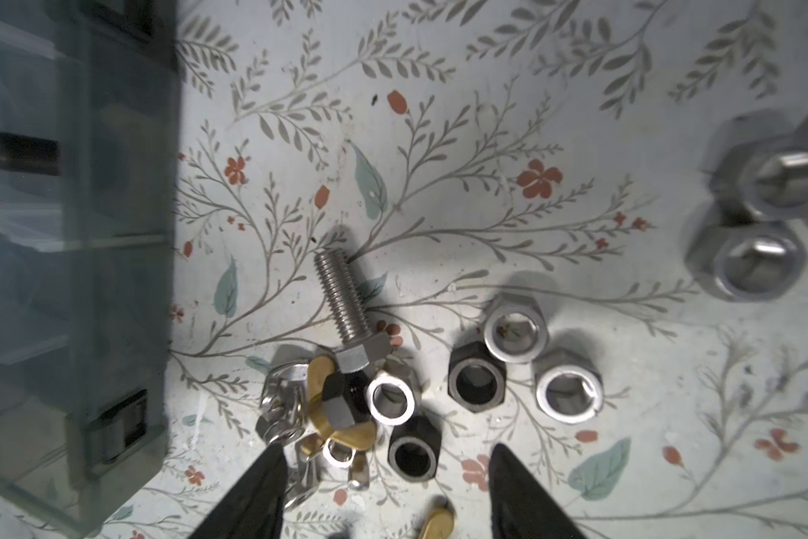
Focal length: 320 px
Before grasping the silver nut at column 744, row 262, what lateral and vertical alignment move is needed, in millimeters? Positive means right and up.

[118, 45]

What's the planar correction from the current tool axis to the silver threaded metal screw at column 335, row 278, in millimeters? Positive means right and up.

[-21, 24]

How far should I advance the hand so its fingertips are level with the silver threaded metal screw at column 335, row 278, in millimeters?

65

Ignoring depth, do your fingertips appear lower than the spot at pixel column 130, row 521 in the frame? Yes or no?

no

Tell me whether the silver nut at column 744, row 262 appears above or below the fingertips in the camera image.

above

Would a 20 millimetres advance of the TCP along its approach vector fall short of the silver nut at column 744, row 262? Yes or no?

yes

